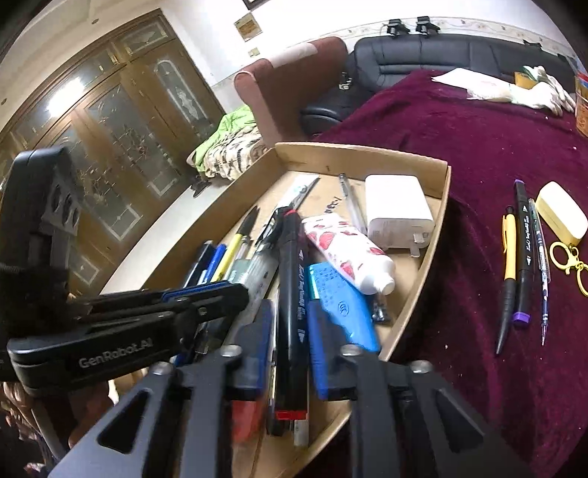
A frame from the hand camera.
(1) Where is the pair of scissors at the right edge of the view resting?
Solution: On the dark red cloth
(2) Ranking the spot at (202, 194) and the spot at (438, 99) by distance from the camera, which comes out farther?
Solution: the spot at (202, 194)
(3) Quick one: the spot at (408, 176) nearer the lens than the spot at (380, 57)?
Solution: yes
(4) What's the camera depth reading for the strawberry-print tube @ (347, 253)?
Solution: 5.2 inches
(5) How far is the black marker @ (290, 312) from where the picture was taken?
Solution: 4.7 inches
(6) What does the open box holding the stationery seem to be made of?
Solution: Brown cardboard
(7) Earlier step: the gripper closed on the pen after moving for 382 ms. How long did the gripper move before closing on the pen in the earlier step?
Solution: 382 ms
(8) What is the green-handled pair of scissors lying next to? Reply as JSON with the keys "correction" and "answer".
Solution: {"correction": "The scissors have yellow handles, not green", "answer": "a cream-coloured block"}
